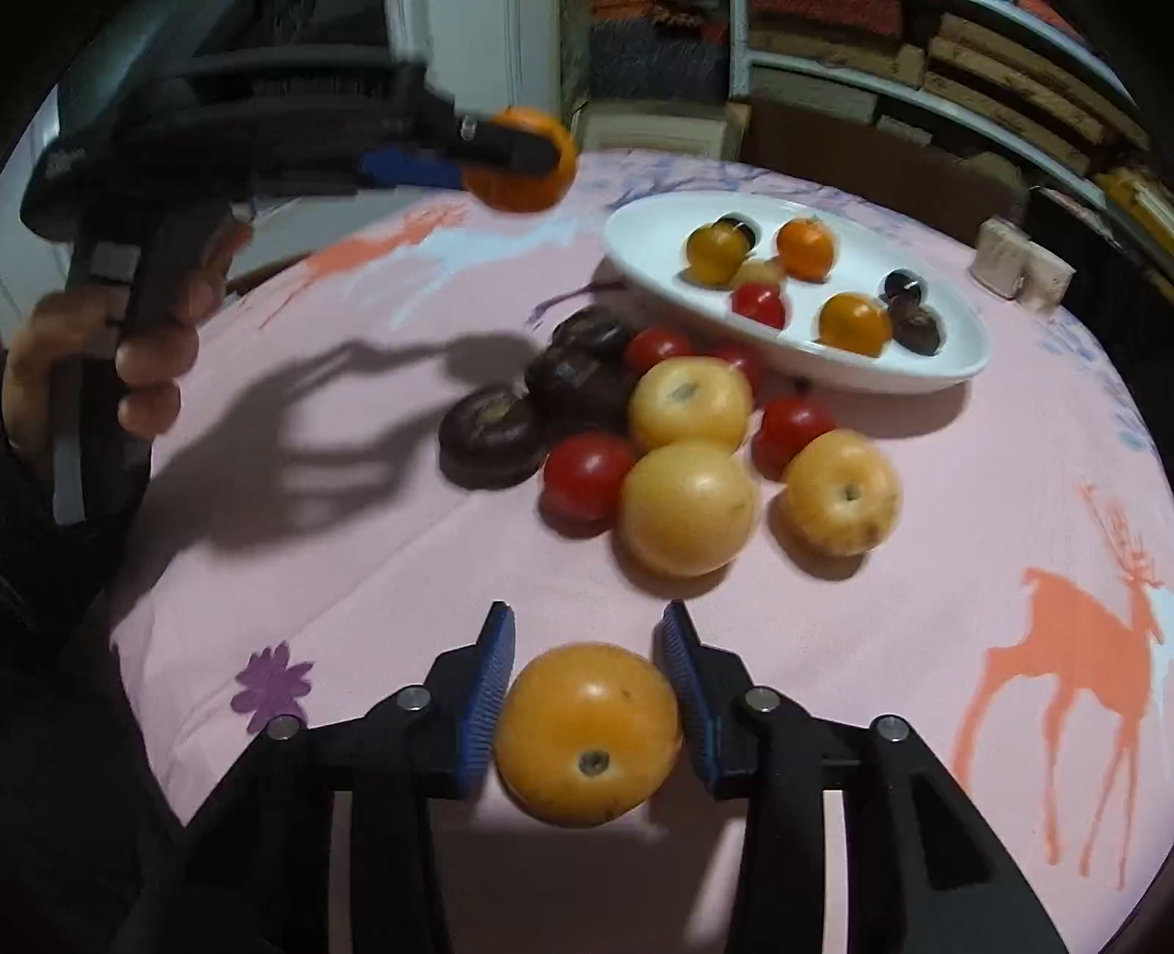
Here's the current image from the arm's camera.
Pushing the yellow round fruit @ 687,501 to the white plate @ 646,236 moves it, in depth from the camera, farther
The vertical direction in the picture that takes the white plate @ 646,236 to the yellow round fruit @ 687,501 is down.
